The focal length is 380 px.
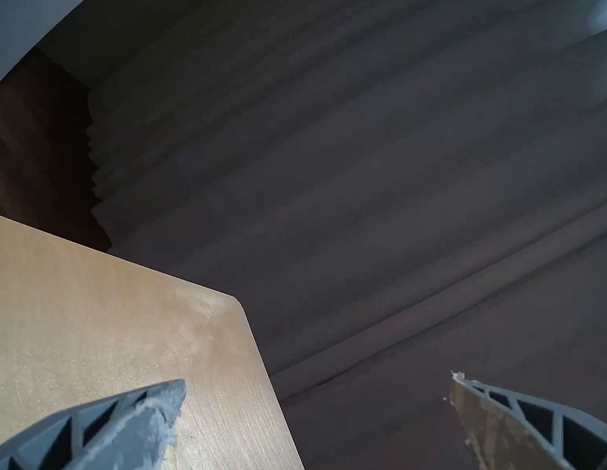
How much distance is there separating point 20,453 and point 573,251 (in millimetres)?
1104

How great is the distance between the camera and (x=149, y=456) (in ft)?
0.281

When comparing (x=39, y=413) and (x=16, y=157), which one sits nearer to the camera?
(x=39, y=413)

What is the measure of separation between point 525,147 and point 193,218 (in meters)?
1.044

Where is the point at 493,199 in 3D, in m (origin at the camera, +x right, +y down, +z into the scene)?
(0.510, -0.103, 0.993)

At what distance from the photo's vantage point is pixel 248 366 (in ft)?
1.523

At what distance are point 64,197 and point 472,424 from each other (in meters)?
1.658

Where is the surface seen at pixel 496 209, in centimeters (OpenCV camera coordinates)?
(51.1, -7.5, 98.1)

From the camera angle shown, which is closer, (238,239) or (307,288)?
(307,288)

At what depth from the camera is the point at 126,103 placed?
5.573 feet

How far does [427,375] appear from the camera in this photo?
904mm

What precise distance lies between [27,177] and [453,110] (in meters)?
1.444

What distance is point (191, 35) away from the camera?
1.670 m

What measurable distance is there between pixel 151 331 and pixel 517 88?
1190 millimetres

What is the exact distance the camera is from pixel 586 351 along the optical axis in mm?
797

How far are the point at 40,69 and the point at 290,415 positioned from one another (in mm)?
1861

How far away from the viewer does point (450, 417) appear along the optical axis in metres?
0.854

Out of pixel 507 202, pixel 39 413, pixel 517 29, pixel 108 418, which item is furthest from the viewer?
pixel 517 29

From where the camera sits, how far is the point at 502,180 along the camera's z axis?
1.001 meters

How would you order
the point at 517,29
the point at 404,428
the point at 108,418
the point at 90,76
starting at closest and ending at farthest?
the point at 108,418
the point at 404,428
the point at 517,29
the point at 90,76

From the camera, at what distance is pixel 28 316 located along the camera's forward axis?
233mm

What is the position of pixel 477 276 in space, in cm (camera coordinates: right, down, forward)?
(44.7, 10.0, 94.0)

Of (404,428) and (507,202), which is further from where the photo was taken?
(507,202)
